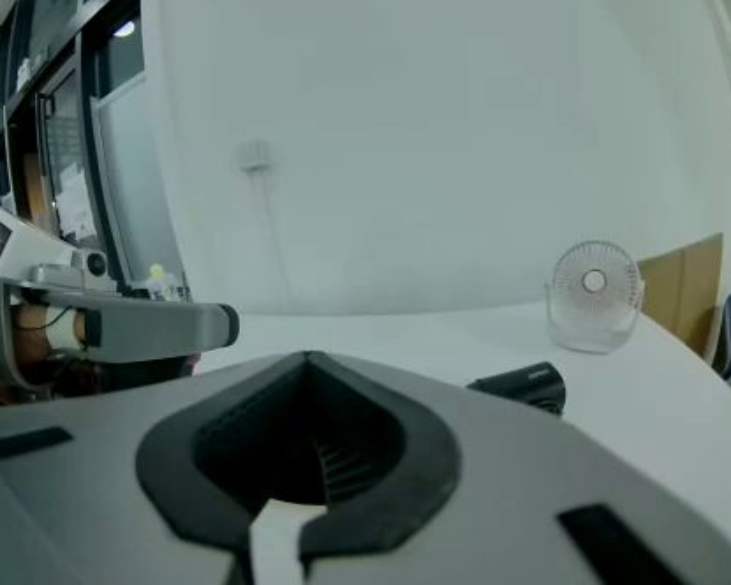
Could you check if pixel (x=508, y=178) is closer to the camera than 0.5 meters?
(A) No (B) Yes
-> A
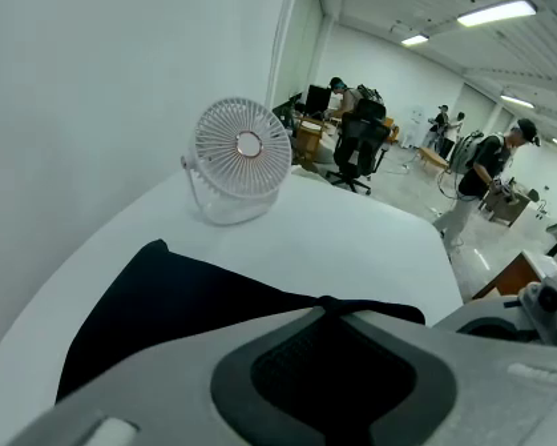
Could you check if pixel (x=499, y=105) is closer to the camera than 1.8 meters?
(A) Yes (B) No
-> B
